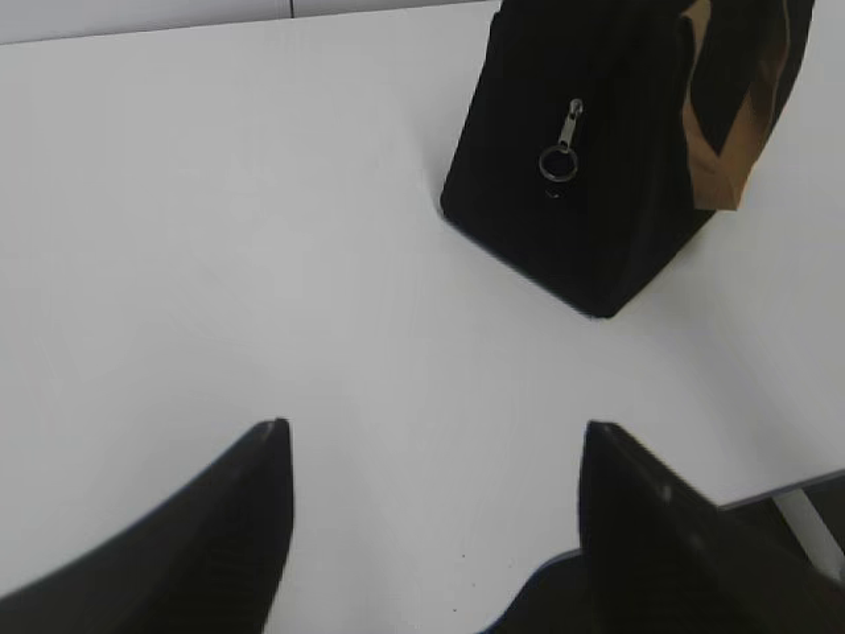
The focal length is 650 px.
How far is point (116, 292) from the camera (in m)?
0.432
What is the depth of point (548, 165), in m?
0.414
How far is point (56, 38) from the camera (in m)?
0.617
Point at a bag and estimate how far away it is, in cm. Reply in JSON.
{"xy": [608, 145], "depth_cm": 38.5}
